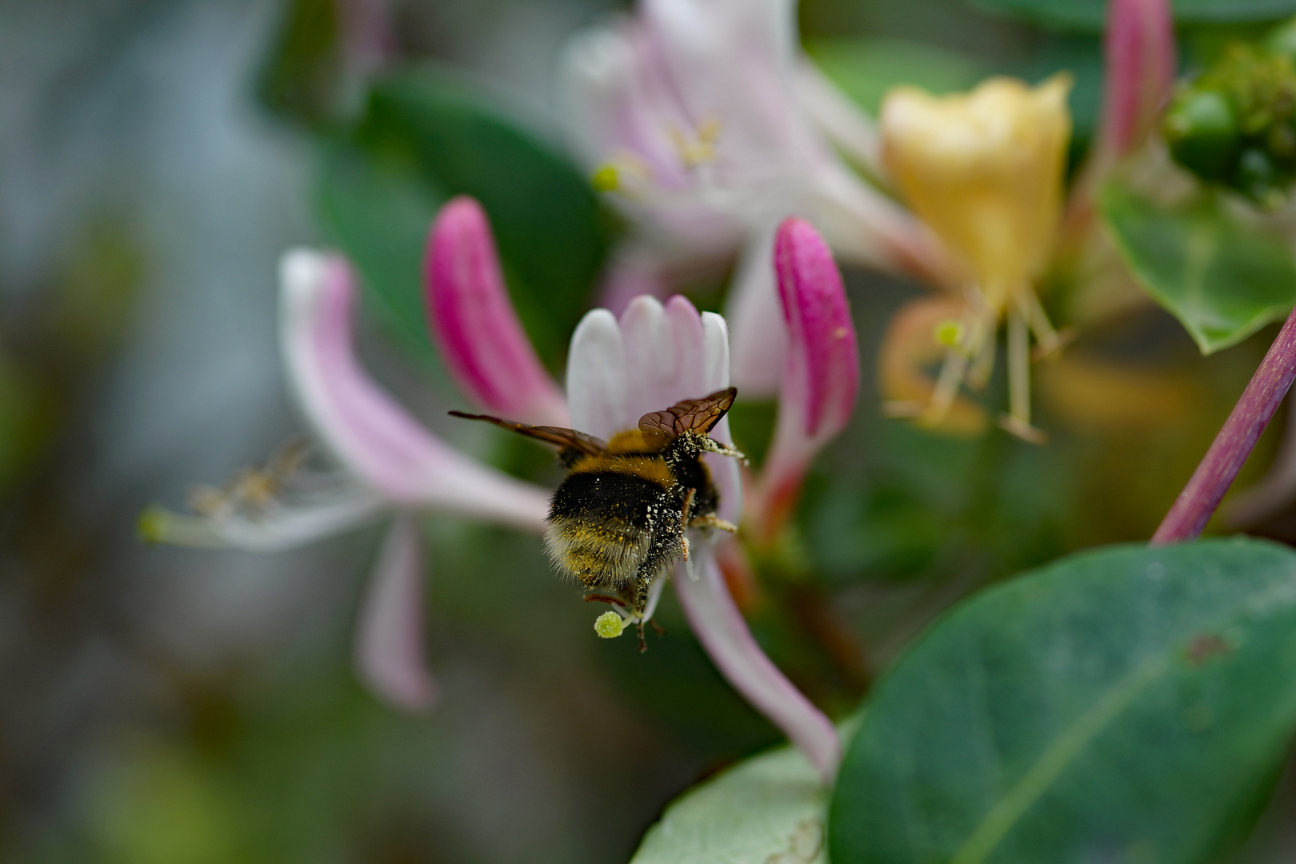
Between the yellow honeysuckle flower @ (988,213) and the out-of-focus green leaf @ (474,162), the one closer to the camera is the yellow honeysuckle flower.
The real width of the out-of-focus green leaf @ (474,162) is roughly 3 cm.
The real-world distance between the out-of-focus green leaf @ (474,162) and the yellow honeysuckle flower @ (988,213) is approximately 5 cm.
